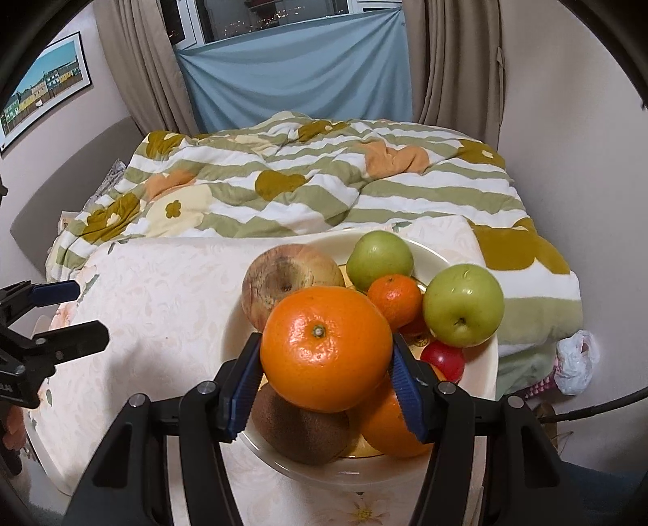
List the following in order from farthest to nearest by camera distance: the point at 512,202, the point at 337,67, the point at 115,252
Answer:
the point at 337,67 > the point at 512,202 > the point at 115,252

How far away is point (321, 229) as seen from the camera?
1.775 ft

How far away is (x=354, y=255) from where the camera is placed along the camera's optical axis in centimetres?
18.4

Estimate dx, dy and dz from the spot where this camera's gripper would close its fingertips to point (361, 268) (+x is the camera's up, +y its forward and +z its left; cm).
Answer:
(4.3, 5.0, -2.6)

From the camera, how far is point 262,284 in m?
0.157

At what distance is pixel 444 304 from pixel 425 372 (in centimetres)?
6.2

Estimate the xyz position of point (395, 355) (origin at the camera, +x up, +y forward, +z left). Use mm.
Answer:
(-32, 97, -30)

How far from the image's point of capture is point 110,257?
0.326 metres

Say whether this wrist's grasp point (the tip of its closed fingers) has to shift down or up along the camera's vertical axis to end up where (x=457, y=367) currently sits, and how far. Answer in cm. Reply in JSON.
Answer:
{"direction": "down", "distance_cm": 2.3}

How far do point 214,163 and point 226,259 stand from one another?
735 mm

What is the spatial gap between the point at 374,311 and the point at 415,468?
0.320 ft

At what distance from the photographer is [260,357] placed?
98 millimetres

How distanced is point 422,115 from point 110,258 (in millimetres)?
1340

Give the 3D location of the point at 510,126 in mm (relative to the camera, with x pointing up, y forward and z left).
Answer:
(640, 686, -793)

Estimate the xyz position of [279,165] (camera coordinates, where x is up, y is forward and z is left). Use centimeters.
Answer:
(38.5, 79.1, 15.5)

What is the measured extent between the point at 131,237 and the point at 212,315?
2.530 feet

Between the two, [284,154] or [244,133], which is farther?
[244,133]

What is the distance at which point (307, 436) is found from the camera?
0.380 feet

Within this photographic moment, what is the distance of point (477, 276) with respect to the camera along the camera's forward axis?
127 mm

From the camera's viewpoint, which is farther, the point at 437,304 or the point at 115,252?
the point at 115,252

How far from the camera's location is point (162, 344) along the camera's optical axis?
21.1 cm

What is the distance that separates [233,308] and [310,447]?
0.385 feet

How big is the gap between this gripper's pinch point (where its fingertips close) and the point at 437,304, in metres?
0.068

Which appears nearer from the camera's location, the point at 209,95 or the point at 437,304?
the point at 437,304

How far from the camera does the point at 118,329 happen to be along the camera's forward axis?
229 millimetres

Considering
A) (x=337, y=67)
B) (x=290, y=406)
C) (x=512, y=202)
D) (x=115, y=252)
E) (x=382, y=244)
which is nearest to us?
(x=290, y=406)

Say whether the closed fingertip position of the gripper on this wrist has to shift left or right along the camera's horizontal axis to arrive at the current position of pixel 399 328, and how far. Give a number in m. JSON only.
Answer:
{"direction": "right", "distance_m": 0.048}
